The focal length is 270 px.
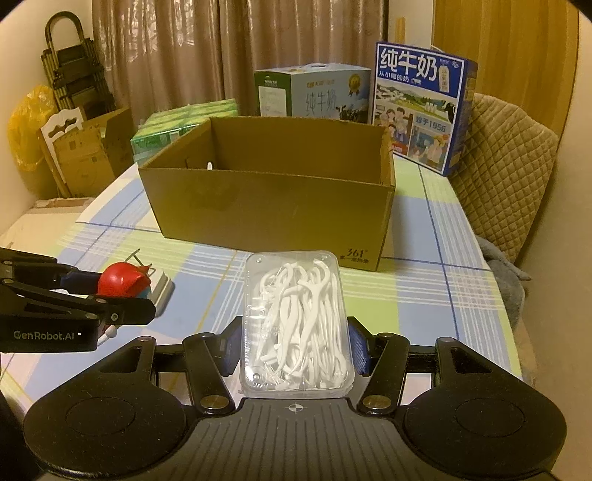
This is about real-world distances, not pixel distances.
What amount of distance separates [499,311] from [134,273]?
40.9 cm

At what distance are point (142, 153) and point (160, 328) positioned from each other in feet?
1.519

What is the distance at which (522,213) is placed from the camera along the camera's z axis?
625mm

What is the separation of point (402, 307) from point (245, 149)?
398 millimetres

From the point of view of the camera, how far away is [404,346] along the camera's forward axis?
0.084 metres

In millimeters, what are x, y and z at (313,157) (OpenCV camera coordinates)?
(33, -180, 480)

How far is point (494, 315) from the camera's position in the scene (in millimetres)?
289

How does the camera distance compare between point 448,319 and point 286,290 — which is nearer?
point 286,290

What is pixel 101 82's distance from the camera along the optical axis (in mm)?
1319

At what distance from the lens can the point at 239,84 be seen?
1.297 metres

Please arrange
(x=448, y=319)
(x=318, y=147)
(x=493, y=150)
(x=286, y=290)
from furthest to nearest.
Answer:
1. (x=493, y=150)
2. (x=318, y=147)
3. (x=448, y=319)
4. (x=286, y=290)

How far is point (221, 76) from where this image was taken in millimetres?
1293

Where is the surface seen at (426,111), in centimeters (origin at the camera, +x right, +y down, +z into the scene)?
(28.4, -31.5, 49.5)

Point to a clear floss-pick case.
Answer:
(296,322)

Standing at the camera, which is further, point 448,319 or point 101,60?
point 101,60

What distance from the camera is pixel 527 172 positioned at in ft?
1.816

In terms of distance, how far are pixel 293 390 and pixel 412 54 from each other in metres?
0.636

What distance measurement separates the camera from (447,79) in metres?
0.411
